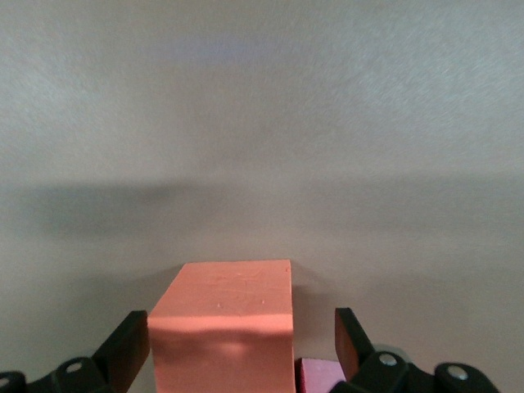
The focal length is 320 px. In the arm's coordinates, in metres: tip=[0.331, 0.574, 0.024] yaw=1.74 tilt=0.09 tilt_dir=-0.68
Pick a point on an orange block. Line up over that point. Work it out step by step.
Orange block: at (223, 323)
Going straight down, the gripper lands at: (242, 313)
Error right in the image ≈ -0.003 m
Error up in the image ≈ 0.016 m, ignoring height (the point only appears below the landing spot because of the viewpoint)
Image right, in the arm's axes = (cos(yaw), sin(yaw)) = (cos(1.74), sin(1.74)) = (-0.168, 0.986)
Image up, in the arm's axes = (-sin(yaw), cos(yaw)) = (-0.986, -0.168)
Move = error right × image right + error up × image up = -0.003 × (-0.168, 0.986) + 0.016 × (-0.986, -0.168) = (-0.015, -0.006) m
Target = tip + move = (0.331, 0.574) + (-0.015, -0.006) = (0.316, 0.568) m
Distance to move = √((-0.015)² + (-0.006)²) = 0.016 m
Lined up to begin with (within 0.02 m)? 0.016 < 0.02, so yes
